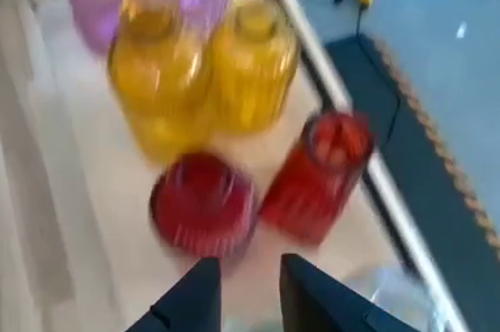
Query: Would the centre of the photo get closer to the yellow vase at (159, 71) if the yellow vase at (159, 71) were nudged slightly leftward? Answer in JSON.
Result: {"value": "no"}
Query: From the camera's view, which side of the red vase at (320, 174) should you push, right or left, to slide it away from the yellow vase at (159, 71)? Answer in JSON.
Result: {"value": "left"}
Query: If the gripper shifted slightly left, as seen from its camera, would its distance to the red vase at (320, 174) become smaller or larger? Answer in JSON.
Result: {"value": "larger"}
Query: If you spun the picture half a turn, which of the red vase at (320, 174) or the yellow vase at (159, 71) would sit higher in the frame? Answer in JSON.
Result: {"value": "the red vase"}
